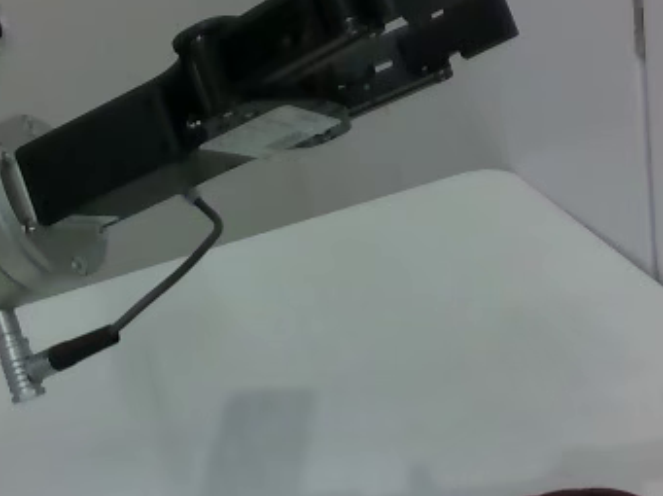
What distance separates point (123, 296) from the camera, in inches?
29.1
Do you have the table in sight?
yes
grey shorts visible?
no
